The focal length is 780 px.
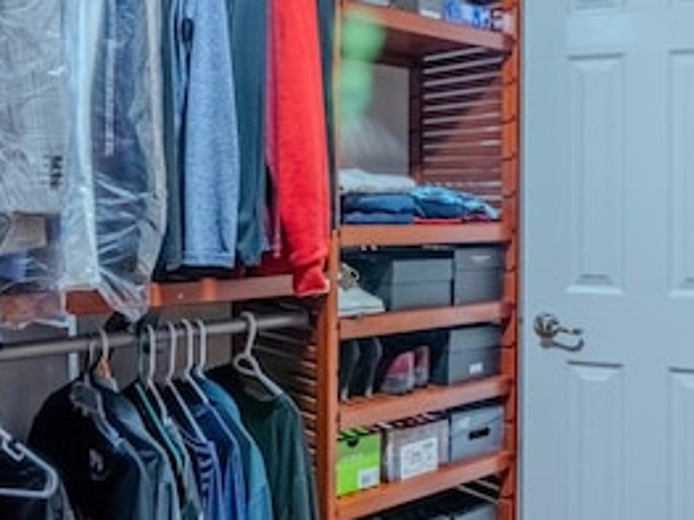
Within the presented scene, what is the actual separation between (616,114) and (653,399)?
757 mm

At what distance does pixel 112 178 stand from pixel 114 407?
45 cm

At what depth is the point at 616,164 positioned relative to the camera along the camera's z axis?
206 cm

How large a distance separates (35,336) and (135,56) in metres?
0.69

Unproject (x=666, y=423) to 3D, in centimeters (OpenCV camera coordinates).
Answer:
(83, 42, 204)

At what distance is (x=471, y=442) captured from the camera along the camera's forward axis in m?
2.15

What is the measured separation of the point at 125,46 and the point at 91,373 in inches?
24.9

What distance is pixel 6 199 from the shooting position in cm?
110

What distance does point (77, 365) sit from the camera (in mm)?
1666

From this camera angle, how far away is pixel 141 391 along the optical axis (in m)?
1.50

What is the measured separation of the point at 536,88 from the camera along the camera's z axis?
215 cm

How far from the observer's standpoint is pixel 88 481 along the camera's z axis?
139cm

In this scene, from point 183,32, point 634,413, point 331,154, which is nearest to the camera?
point 183,32

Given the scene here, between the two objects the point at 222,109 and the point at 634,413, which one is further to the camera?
the point at 634,413

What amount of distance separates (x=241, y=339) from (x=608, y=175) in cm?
106

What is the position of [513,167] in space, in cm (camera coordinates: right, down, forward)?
(47, -27, 219)

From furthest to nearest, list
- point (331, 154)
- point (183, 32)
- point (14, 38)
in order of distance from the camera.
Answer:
point (331, 154)
point (183, 32)
point (14, 38)

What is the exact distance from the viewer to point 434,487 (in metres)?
2.01

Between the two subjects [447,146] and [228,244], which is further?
[447,146]

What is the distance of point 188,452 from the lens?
145 cm

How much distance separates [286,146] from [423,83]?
1.11 m

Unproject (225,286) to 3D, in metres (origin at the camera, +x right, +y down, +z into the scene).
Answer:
(-0.24, 0.05, 1.51)

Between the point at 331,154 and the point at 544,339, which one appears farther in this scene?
the point at 544,339
